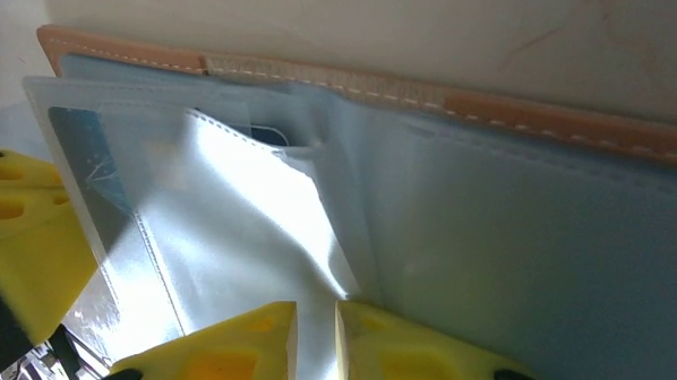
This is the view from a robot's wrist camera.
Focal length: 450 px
### For the light blue card at x=79, y=160, what's the left/right correction for the gripper?
A: right by 5 centimetres
B: left by 5 centimetres
B

### Determine the axial distance between the fingertips and the light blue card at x=79, y=160.
A: 1 centimetre
B: 2 centimetres
B

